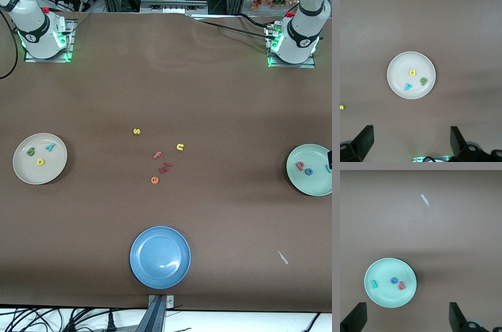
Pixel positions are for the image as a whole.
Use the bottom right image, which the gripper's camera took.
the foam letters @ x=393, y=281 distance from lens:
544 mm.
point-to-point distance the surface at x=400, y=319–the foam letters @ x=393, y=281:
170 mm.
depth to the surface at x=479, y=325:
106 mm.
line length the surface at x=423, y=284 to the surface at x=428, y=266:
77 mm.
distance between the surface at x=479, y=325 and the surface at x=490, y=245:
490 mm.
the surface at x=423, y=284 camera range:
553 mm.
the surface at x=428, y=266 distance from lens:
544 mm.
